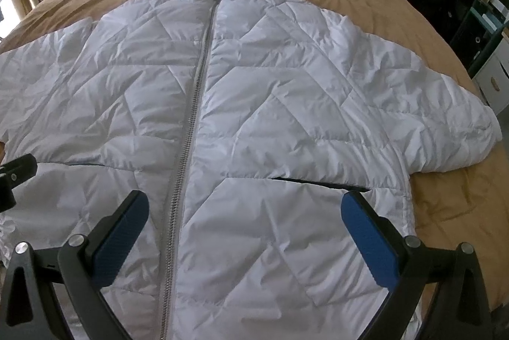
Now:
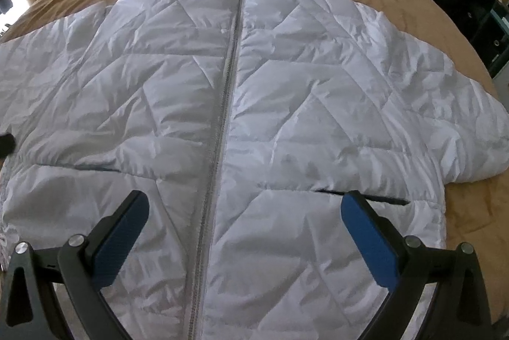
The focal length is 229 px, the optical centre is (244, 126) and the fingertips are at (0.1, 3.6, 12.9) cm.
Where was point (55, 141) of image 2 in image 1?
[48, 143]
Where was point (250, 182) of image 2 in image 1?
[215, 172]
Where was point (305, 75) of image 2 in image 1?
[268, 78]
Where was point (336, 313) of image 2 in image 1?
[299, 292]
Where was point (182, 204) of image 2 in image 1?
[156, 192]
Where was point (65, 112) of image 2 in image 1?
[57, 117]
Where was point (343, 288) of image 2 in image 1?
[305, 268]
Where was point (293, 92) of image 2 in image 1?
[255, 94]
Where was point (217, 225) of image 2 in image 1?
[186, 209]
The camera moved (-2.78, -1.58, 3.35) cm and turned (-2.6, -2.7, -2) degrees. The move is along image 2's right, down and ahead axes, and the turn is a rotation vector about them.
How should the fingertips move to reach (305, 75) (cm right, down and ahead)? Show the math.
In image 1: (268, 78)
Lens distortion: too large to triangulate
Depth ≈ 28.4 cm
Right of the camera ≈ 8.0 cm
Down from the camera ≈ -6.6 cm
Offset = (right, down, depth) - fingertips = (8.0, -6.6, 28.4) - (0.1, 3.6, 12.9) = (7.9, -10.2, 15.5) cm
Between the fingers? no
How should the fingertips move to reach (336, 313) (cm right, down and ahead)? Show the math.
In image 1: (299, 292)
Lens distortion: too large to triangulate
Depth ≈ 14.1 cm
Right of the camera ≈ 8.3 cm
Down from the camera ≈ 16.8 cm
Offset = (right, down, depth) - fingertips = (8.3, 16.8, 14.1) - (0.1, 3.6, 12.9) = (8.2, 13.2, 1.2) cm
Between the fingers? no
